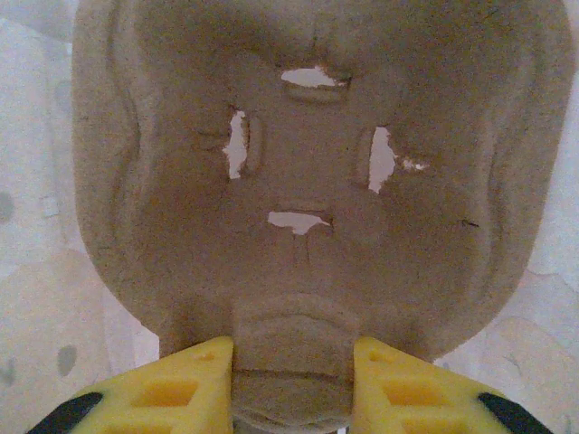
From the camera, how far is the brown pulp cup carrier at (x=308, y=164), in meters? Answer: About 0.113 m from the camera.
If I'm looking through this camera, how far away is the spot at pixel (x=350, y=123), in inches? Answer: Looks like 4.3 in.
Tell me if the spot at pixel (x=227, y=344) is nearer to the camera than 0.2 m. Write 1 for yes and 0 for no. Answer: 1
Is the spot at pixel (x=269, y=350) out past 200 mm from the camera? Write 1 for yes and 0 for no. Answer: 0
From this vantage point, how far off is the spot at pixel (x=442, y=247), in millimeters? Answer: Somewhere near 94 mm.
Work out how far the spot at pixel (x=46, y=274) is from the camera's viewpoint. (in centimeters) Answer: 16.6 cm or so.
